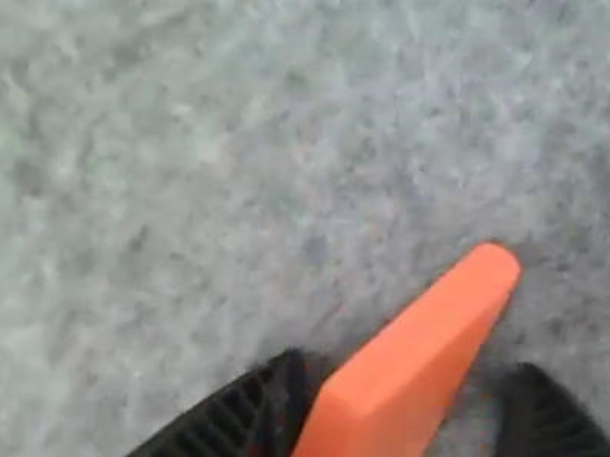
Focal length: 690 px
**What distance is the spot at pixel (453, 323) from the camera at in cm?**
Approx. 10.0 centimeters

**What distance is the spot at pixel (164, 88) from the camera at in cm?**
Approx. 10.0 centimeters

**What distance is the spot at pixel (488, 155) from the camera at in cm?**
Approx. 10.6 centimeters

**What distance is the spot at pixel (227, 187) from the camera at in cm?**
Approx. 10.5 centimeters

**What distance is the spot at pixel (332, 326) from the camera at in cm?**
Approx. 11.3 centimeters

**What distance is the spot at pixel (116, 206) from the camera at in cm?**
Approx. 10.5 centimeters

**For this image, determine the depth of the spot at pixel (104, 397). In cm, please.**
Approx. 11.3 centimeters

**How far apart are the spot at pixel (116, 206) and the spot at pixel (332, 326) in real space, point to point in cm?**
Approx. 3.8 centimeters

